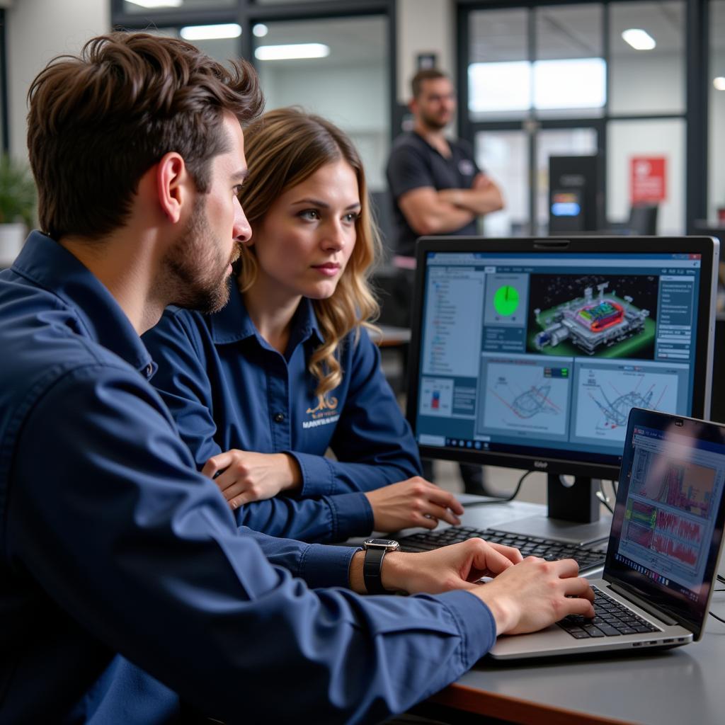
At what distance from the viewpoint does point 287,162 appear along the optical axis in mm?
1662

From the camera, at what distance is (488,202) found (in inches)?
183

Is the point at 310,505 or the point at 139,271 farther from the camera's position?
the point at 310,505

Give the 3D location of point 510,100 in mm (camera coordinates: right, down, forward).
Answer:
(1185, -2105, 7613)

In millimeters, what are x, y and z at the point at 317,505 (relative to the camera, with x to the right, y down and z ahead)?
(-70, 223, 1480)

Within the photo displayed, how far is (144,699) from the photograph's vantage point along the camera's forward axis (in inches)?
39.7

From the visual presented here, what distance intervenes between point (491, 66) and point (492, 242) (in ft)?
21.2

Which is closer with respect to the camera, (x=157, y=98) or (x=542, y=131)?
(x=157, y=98)

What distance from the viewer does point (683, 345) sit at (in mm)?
1360

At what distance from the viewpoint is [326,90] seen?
8.65 m

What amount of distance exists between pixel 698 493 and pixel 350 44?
7654 millimetres

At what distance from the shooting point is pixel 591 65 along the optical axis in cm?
741

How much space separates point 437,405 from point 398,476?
0.15 meters

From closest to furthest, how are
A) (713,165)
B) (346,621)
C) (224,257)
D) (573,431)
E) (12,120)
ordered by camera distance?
1. (346,621)
2. (224,257)
3. (573,431)
4. (713,165)
5. (12,120)

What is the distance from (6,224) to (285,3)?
2.89m

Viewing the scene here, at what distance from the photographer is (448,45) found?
7.43m

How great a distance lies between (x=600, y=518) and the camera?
5.24 feet

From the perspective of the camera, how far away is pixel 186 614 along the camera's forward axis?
0.78 meters

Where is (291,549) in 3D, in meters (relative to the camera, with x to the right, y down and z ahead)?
(-0.09, 0.24, 1.20)

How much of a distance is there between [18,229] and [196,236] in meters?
6.37

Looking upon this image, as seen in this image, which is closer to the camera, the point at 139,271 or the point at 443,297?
the point at 139,271

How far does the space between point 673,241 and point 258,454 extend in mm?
709

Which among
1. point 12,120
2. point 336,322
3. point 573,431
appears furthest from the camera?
point 12,120
